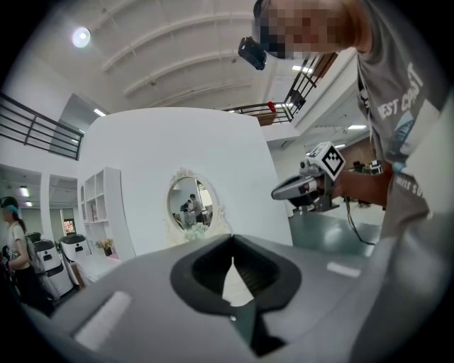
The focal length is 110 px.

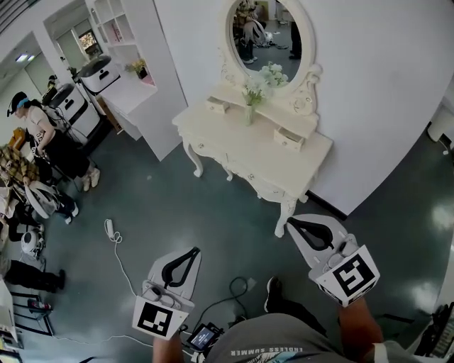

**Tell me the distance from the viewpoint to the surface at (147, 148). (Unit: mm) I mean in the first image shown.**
About 1106 mm

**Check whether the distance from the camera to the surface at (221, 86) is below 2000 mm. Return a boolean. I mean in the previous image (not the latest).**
False

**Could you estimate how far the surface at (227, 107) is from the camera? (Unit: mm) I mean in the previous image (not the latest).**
About 5043 mm

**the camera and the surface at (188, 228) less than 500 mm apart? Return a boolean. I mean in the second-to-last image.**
False

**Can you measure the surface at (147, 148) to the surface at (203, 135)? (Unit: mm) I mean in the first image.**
About 738 mm

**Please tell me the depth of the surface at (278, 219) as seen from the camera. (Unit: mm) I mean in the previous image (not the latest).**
About 985 mm

